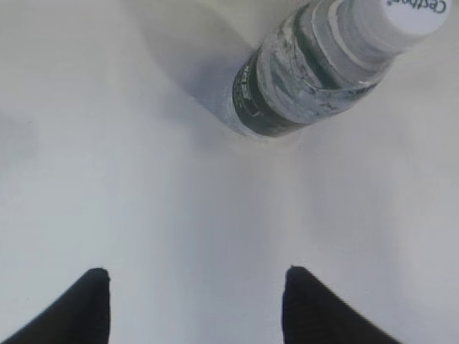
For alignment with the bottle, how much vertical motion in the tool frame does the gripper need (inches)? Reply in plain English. In the wrist view, the vertical jog that puts the tool tip in line with the bottle is 2.5 inches up.
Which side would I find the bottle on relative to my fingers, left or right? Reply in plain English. Relative to my fingers, the bottle is on my right.
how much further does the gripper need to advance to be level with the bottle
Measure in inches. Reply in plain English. Measured along the approach axis, the fingertips are short of the bottle by 3.4 inches.
